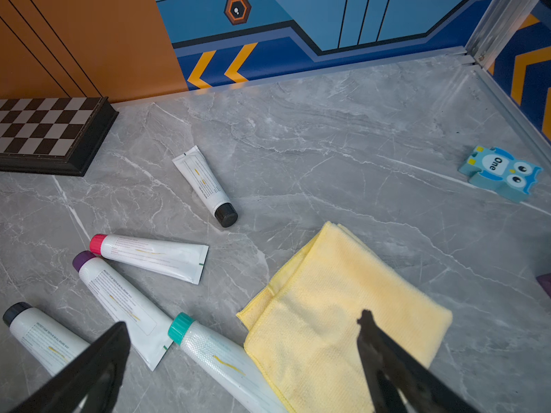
[request] Robot, how far are your fingertips from the yellow cloth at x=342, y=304? Measure in mm. Say it as you would aloud.
[reply] two hundred three millimetres
[request] Robot, how far are your fingertips from the green-cap tube? Measure in mm. Say it as you would aloud.
[reply] one hundred seventy-nine millimetres
